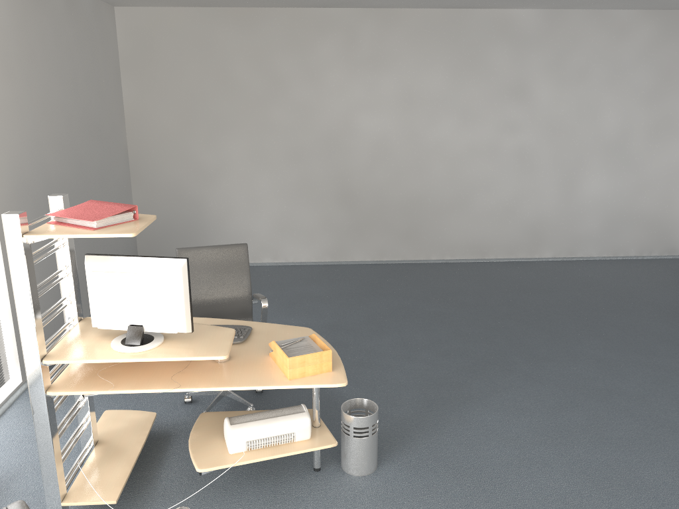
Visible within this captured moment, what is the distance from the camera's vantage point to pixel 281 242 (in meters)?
7.28

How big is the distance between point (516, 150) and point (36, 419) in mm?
6016

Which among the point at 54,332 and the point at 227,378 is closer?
the point at 227,378

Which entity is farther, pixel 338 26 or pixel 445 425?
pixel 338 26

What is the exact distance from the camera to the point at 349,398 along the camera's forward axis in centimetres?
410

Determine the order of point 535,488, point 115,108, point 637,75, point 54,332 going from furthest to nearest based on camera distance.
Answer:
point 637,75 → point 115,108 → point 54,332 → point 535,488

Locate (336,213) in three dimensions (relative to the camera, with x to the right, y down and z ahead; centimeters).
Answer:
(-4, -51, 722)

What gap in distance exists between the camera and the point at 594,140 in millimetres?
7167

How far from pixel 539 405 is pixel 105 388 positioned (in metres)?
2.79

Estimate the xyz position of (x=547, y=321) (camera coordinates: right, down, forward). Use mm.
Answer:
(1939, 628, 5486)

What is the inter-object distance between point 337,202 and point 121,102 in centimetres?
273

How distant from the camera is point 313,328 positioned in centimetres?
534

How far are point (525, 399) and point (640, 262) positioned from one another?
167 inches

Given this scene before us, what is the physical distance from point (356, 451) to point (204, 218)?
4.54m

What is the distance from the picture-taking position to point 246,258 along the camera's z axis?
4.09m

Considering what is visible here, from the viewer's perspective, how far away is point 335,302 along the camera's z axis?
19.7 ft

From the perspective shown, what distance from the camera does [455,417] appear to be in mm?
3860

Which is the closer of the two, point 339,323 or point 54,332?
point 54,332

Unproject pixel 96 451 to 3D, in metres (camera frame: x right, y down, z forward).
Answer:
(-1.35, 1.09, 3.27)

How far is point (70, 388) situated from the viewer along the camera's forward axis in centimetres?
274

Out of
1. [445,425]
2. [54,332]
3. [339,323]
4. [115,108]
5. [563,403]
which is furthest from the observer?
[115,108]

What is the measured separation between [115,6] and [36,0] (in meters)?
2.01

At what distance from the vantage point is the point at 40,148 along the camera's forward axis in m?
4.60
